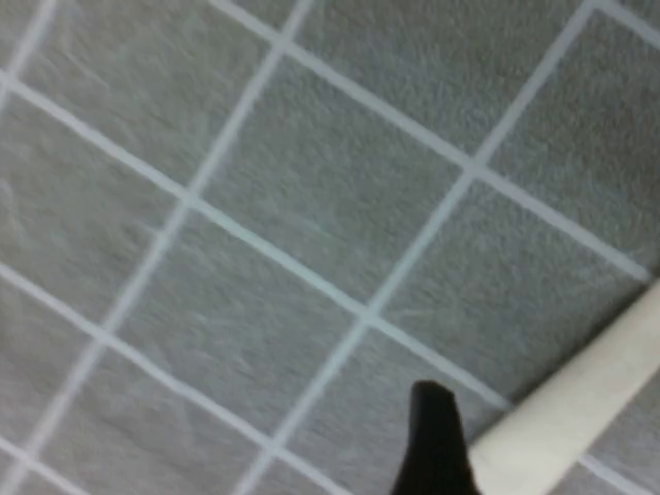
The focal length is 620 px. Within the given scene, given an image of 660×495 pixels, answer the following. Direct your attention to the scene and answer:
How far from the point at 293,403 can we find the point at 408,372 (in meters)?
0.029

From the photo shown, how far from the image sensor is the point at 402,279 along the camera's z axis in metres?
0.143

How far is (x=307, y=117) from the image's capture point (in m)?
0.140

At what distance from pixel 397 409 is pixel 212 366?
4.5 cm

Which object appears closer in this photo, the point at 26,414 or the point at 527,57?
the point at 527,57

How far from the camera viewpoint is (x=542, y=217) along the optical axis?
13.7cm

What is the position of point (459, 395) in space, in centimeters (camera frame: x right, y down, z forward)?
(3.0, 3.1, 14.5)

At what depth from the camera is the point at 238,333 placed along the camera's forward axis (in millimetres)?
149

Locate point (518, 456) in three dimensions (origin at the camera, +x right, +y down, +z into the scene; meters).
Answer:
(0.043, 0.043, 0.141)

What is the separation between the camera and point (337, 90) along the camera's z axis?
13.9 cm

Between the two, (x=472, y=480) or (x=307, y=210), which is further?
(x=307, y=210)

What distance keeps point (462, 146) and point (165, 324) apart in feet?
0.264

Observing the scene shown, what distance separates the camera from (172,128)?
0.472 ft

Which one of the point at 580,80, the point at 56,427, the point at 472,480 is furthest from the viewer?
the point at 56,427

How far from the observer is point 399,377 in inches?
5.75

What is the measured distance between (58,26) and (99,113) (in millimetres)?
21

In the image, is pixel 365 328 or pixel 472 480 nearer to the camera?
pixel 472 480

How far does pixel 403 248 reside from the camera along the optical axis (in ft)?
0.465

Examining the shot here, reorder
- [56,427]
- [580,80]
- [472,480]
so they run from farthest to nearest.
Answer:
[56,427] > [580,80] > [472,480]

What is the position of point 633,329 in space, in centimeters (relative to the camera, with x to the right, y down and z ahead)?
(6.7, 1.5, 13.9)

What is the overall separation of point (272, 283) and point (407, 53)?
0.059 m

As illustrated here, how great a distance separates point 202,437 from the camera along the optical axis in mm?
153

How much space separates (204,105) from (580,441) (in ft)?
0.366
